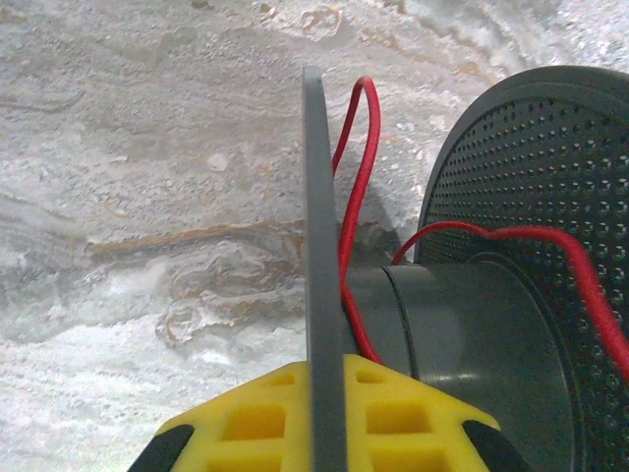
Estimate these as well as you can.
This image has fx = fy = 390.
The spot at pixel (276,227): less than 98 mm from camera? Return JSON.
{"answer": false}

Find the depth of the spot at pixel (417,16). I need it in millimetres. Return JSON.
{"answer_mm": 209}

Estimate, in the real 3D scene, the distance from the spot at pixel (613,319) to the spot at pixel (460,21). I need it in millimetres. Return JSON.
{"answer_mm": 187}

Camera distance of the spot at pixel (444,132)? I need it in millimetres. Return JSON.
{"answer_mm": 219}

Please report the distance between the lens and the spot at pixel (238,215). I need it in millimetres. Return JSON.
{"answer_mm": 220}

